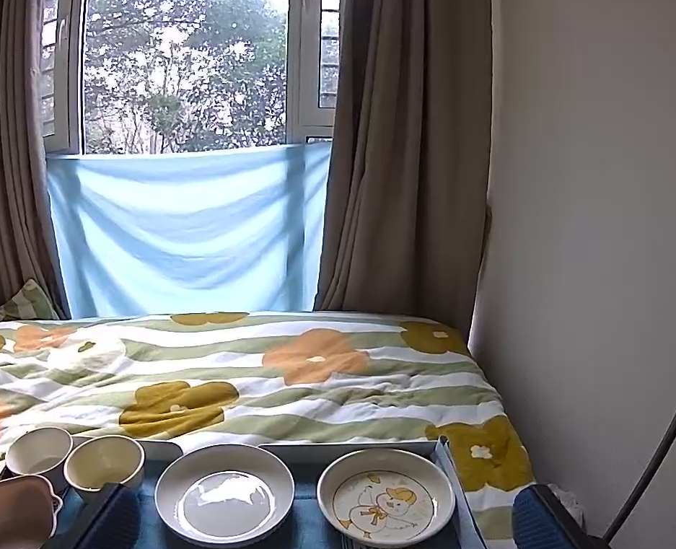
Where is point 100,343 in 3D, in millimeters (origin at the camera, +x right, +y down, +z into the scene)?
(-737, 188, 1227)

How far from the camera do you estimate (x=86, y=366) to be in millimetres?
1121

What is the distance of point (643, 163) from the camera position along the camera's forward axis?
2.255 feet

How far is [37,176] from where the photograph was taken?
56.92 inches

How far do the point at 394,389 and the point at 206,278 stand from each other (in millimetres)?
951

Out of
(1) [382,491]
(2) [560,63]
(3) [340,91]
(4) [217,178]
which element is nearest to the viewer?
(1) [382,491]

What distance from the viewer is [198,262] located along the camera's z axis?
1710 millimetres

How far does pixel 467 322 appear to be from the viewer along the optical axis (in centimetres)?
158.5

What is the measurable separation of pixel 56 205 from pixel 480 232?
5.443ft

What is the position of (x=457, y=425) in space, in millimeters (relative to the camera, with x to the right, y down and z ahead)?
(284, 343, 966)

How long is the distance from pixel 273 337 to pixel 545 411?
0.810m

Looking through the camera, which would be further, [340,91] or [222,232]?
[222,232]

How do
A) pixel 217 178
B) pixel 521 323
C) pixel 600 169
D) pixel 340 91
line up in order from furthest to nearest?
pixel 217 178, pixel 340 91, pixel 521 323, pixel 600 169

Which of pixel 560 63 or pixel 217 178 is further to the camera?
pixel 217 178

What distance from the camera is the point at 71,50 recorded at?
1.416 meters

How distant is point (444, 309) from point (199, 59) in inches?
53.08

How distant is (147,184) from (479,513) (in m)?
1.580

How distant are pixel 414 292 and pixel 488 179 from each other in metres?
0.509

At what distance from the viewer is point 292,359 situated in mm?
1225

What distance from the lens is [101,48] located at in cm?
146.3

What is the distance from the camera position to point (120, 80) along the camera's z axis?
1.518 meters

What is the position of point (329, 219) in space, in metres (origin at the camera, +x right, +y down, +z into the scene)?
(-0.029, -0.192, 1.543)

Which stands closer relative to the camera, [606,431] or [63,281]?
[606,431]
